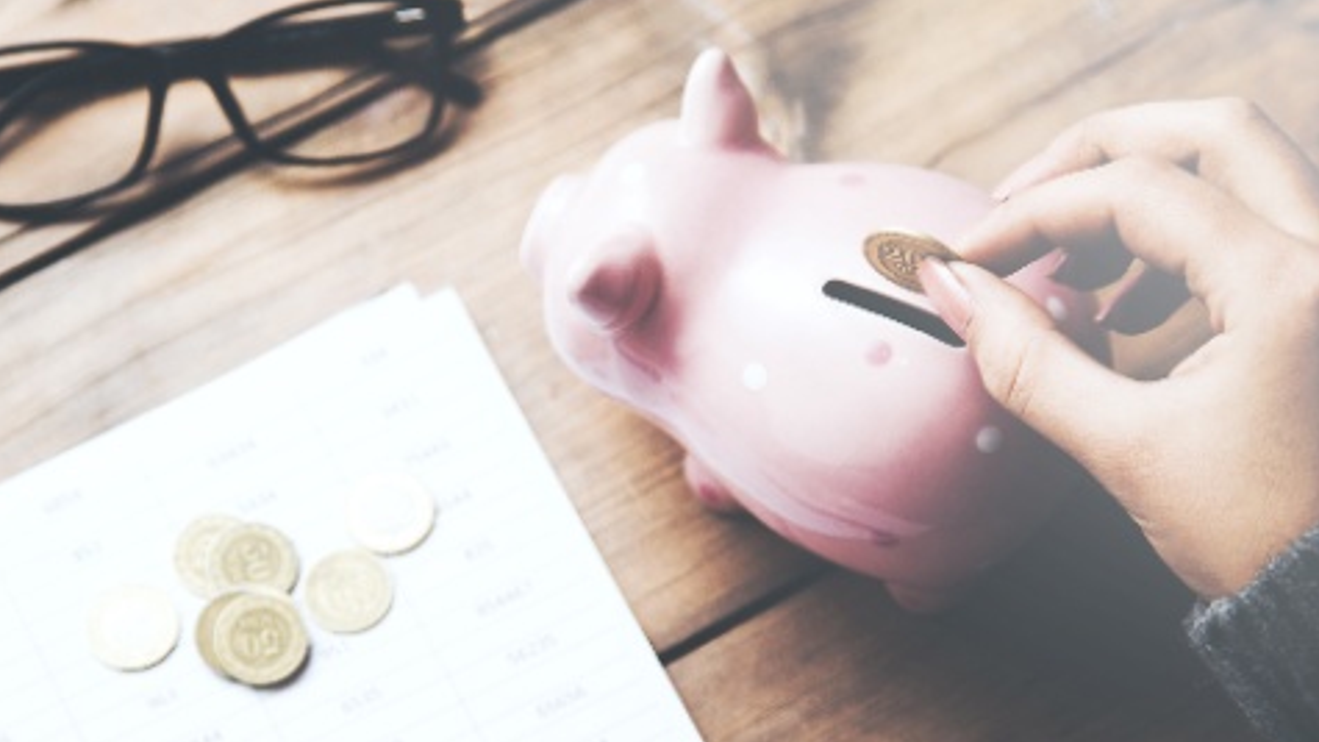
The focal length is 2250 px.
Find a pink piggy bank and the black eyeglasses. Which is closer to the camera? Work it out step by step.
Pink piggy bank: pixel (795, 340), depth: about 45.3 cm
Black eyeglasses: pixel (248, 70), depth: about 56.0 cm
Compare the depths: 45.3 < 56.0
Closer: pink piggy bank
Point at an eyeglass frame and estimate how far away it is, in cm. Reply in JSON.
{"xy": [187, 65], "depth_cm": 55.6}
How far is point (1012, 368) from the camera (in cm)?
44.0
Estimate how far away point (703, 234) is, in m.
0.46
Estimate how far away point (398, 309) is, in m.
0.54
